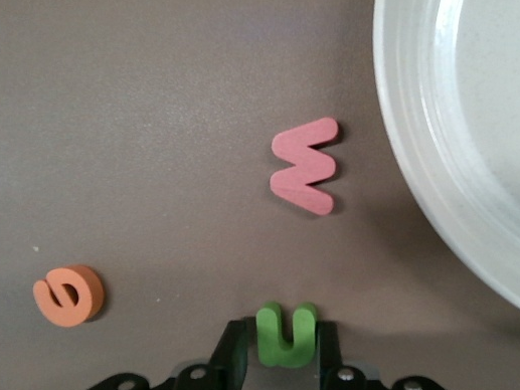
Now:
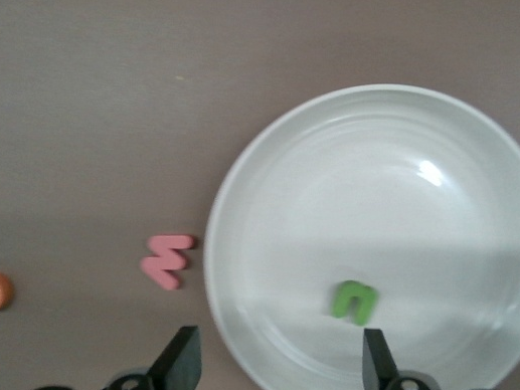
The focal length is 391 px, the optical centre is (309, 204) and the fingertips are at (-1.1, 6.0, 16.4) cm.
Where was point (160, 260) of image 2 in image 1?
[299, 170]
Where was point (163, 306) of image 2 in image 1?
[319, 247]
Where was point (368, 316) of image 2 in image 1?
out of view
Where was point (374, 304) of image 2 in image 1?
out of view
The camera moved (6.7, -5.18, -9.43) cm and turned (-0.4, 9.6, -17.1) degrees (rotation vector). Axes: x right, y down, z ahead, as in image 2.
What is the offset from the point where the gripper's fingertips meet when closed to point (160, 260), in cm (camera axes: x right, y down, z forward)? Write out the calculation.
Match in image 1: (299, 170)
Lens distortion: small
Corrected for the turn = (299, 170) rotated by (0.4, -9.6, 17.1) degrees = (245, 155)
Disparity in y = 155 − 260 = -105 px
Pixels from centre = 155 − 204 = -49 px
Depth = (focal length × move down − pixels from centre × move ahead) / disparity = (391 × (-5.18) − (-49) × (-9.43)) / (-105) = (-2025.38 − 462.07) / (-105) = -2487.45 / (-105) = 23.7 cm
Right of the camera = (x − centre x) × depth / focal length = (160 − 309) × 23.7 / 391 = -9.0 cm
Down from the camera = (y − centre y) × depth / focal length = (260 − 204) × 23.7 / 391 = 3.4 cm
From the fingertips = (right, down, depth) − fingertips = (-9.0, 3.4, 23.7) − (-1.1, 6.0, 16.4) = (-7.9, -2.6, 7.3) cm
Would closing now pinch that exact spot? no
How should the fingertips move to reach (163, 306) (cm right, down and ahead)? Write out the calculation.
Match in image 1: (319, 247)
Lens distortion: small
Corrected for the turn = (319, 247) rotated by (0.4, -9.6, 17.1) degrees = (241, 236)
Disparity in x = 241 − 163 = 78 px
Pixels from centre = 241 − 309 = -68 px
Depth = (focal length × move right − pixels from centre × move ahead) / disparity = (391 × 6.7 − (-68) × (-9.43)) / 78 = (2619.7 − 641.24) / 78 = 1978.46 / 78 = 25.4 cm
Right of the camera = (x − centre x) × depth / focal length = (163 − 309) × 25.4 / 391 = -9.5 cm
Down from the camera = (y − centre y) × depth / focal length = (306 − 204) × 25.4 / 391 = 6.6 cm
From the fingertips = (right, down, depth) − fingertips = (-9.5, 6.6, 25.4) − (-1.1, 6.0, 16.4) = (-8.4, 0.6, 9.0) cm
Would closing now pinch that exact spot? no
